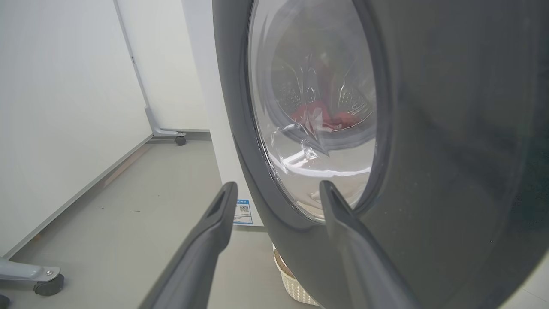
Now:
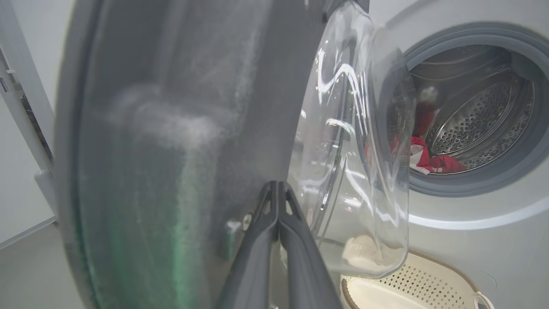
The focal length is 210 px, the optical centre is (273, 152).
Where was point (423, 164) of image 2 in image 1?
[327, 124]
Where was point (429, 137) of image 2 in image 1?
[334, 102]
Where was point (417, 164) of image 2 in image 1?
[321, 127]
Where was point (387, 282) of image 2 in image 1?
hidden
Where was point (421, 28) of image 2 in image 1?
out of view
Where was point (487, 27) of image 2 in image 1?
out of view
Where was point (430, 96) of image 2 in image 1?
[325, 64]
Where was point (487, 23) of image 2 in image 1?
out of view
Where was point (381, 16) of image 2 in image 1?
out of view
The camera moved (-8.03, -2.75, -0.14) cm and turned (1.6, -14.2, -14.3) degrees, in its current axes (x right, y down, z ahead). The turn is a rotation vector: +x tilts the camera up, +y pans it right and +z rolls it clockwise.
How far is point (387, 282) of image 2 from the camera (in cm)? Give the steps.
In image 1: hidden, so can't triangulate
Depth by eye: about 51.4 cm
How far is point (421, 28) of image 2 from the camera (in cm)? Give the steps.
In image 1: out of view, so can't triangulate
Depth by eye: about 33.0 cm
